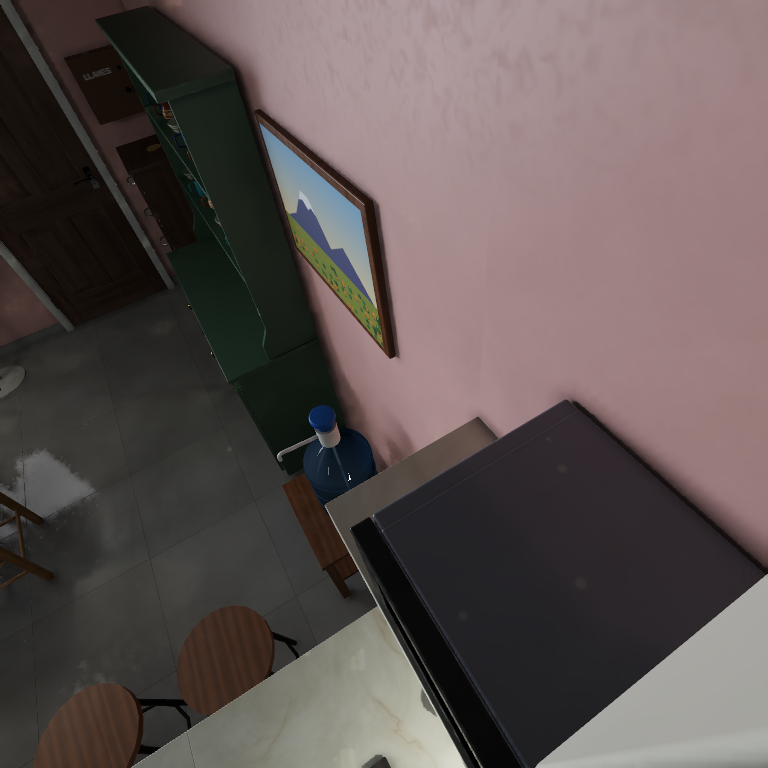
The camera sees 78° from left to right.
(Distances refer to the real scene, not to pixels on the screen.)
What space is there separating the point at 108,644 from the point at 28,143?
2998 millimetres

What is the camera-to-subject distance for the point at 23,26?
2639 mm

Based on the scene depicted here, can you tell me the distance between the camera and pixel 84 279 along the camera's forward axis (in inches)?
144.06

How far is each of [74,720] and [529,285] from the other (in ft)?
6.19

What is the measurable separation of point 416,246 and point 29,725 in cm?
267.2

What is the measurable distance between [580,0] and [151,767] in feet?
5.34

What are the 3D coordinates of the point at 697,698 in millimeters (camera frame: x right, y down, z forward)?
(33, 33, 50)

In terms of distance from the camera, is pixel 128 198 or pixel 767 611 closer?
pixel 767 611

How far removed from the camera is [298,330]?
6.791ft

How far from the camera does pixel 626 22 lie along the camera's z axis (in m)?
0.36

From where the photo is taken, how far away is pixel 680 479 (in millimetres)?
536

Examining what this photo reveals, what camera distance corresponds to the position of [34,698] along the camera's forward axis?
214.2 centimetres

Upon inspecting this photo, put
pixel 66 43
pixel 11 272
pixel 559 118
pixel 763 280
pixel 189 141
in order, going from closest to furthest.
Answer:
1. pixel 763 280
2. pixel 559 118
3. pixel 189 141
4. pixel 66 43
5. pixel 11 272

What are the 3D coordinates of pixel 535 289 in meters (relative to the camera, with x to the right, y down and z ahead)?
(0.195, -0.121, 0.608)

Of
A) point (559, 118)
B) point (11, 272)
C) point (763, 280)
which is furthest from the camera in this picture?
point (11, 272)

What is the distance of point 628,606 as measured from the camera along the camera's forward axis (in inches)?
18.80

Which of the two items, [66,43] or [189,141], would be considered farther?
[66,43]

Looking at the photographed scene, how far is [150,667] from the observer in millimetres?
2166

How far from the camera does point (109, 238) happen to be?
3.56 metres

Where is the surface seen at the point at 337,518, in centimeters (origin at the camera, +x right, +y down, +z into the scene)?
(-8.4, 24.4, 86.0)

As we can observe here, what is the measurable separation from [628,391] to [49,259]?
160.86 inches

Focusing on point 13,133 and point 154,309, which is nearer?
point 13,133

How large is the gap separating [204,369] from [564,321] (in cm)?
315.6
